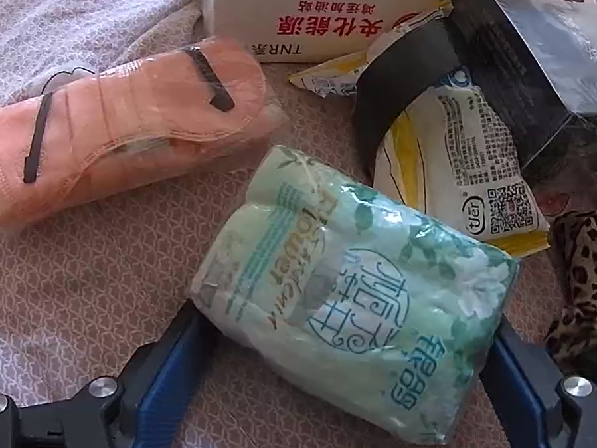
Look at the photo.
Question: If someone who confuses left with right were asked to point at the object on the left here, which would they point at, the green tissue pack at pixel <353, 297> or the yellow-white packet at pixel <453, 155>?
Answer: The yellow-white packet.

Question: If the green tissue pack at pixel <353, 297> and the orange wrapped pack at pixel <126, 136> were swept rightward together in the camera's view, which of the orange wrapped pack at pixel <126, 136> or the green tissue pack at pixel <353, 297> would be at the back, liable to be bumped from behind?
Answer: The orange wrapped pack.

Question: Turn the image a quarter turn anticlockwise: which of the orange wrapped pack at pixel <126, 136> or the green tissue pack at pixel <353, 297> is then nearer the left-hand edge?
Answer: The orange wrapped pack.

Question: If the column index for the yellow-white packet at pixel <453, 155> were accidentally copied from the orange wrapped pack at pixel <126, 136>, would it be too large or too small, with columns numbered left to right?
Answer: Too small.

